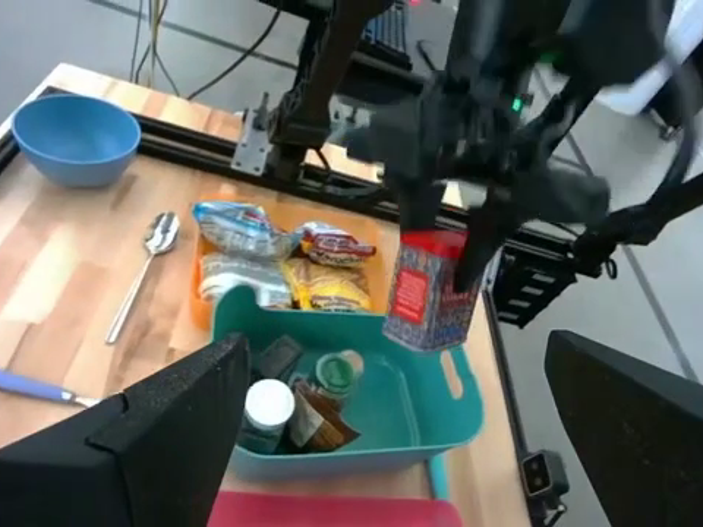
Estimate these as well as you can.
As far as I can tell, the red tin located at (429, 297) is 13.3 inches from the camera.
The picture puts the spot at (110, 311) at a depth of 21.8 inches.
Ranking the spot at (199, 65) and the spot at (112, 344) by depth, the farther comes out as the spot at (199, 65).
